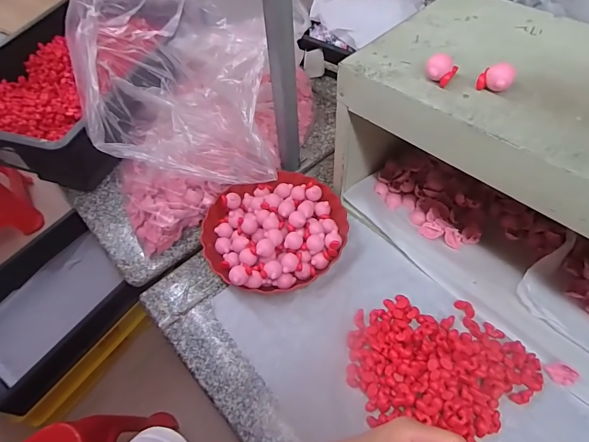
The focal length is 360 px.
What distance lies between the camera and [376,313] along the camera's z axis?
1.790 feet

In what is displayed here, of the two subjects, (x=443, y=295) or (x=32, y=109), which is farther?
(x=32, y=109)

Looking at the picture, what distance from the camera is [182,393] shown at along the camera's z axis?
49.82 inches

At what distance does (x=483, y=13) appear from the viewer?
1.696 feet

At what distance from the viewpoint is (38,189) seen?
179.3cm

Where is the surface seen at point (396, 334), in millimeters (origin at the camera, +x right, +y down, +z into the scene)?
(145, 160, 504)

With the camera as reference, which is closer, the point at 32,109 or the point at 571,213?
the point at 571,213

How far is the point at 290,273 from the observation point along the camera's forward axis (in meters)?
0.575

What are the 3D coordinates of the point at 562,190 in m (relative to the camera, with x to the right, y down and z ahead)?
(0.260, -0.029, 0.346)

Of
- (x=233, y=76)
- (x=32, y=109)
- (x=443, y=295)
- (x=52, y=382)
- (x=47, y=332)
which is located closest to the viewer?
(x=443, y=295)

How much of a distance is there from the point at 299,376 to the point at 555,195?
0.388 m

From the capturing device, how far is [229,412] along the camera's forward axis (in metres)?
0.488

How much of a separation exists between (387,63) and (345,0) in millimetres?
543

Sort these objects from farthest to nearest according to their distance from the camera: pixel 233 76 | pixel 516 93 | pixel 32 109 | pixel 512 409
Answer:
pixel 32 109 > pixel 233 76 > pixel 512 409 > pixel 516 93

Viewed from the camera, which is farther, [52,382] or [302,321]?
[52,382]

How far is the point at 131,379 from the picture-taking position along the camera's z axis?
1.239 m

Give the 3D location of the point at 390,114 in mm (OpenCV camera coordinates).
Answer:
(119, -132, 443)

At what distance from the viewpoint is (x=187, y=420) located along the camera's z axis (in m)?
1.215

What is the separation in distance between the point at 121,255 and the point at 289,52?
0.450 meters

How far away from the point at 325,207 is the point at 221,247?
0.650 ft

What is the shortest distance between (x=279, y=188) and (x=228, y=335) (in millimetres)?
283

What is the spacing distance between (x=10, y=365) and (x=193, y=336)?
95.7 centimetres

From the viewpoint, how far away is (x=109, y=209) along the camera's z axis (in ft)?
2.329
